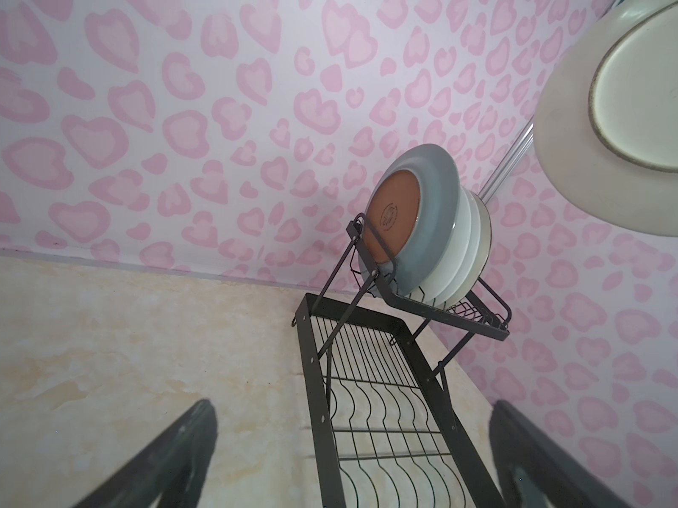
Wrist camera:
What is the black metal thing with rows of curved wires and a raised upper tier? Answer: It is a two-tier dish rack.
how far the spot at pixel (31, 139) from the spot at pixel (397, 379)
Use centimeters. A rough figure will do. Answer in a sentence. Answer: In the real scene, the spot at pixel (31, 139) and the spot at pixel (397, 379) are separated by 70 centimetres, point to point.
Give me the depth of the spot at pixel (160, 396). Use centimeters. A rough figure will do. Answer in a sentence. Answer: From the lens, the spot at pixel (160, 396) is about 38 centimetres away.
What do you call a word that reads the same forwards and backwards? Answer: A palindrome
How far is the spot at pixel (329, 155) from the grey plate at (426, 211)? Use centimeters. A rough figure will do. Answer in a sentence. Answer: The direct distance between the spot at pixel (329, 155) and the grey plate at (426, 211) works out to 32 centimetres.
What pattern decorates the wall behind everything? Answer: The wall is covered in pink hearts on a pale background.
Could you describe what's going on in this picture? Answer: A black wire dish rack stands on a beige, marble-look surface, with a few dishes standing on edge in its upper tier. The wall behind has a pink heart print, and a pale round dish looms in the upper right corner. Two dark, blurry gripper fingers reach in from the bottom edge.
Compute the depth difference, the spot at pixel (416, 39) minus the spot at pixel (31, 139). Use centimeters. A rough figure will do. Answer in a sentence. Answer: From the camera, the spot at pixel (416, 39) is more distant than the spot at pixel (31, 139) by 15 centimetres.
